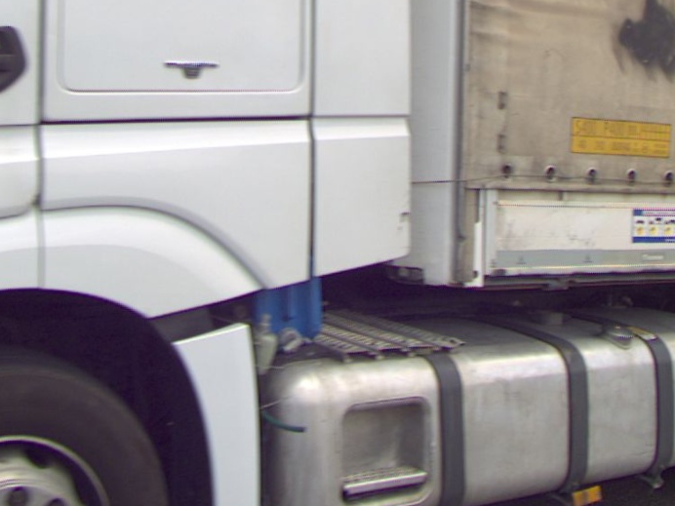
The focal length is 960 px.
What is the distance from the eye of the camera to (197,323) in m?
2.57

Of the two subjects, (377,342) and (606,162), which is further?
(606,162)

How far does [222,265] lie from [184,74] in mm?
503

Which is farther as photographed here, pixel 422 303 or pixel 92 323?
pixel 422 303

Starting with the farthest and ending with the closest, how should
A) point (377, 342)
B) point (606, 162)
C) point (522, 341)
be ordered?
point (522, 341)
point (606, 162)
point (377, 342)

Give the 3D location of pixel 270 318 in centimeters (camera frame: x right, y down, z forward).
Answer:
(-19, 17, 269)

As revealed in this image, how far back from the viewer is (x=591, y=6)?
3.53m

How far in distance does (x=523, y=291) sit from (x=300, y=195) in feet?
2.94

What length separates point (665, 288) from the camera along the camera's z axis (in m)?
3.77

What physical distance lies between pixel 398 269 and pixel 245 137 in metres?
0.68

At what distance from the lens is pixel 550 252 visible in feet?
10.8

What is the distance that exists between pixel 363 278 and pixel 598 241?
1.12 m

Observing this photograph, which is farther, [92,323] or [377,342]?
[377,342]

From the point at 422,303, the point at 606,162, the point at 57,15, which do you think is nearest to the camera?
the point at 57,15

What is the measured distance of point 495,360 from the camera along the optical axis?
11.2 ft

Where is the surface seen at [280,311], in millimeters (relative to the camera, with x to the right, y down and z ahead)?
(-164, 155, 2709)

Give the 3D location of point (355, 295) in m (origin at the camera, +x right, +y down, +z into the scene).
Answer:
(0.05, 0.12, 2.86)

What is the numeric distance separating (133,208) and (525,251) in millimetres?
1369

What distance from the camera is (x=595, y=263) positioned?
3.57m

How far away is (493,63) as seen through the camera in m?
3.08

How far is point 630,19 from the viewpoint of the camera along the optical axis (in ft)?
11.3

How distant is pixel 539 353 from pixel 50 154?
2049mm

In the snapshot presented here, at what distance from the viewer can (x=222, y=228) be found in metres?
2.60
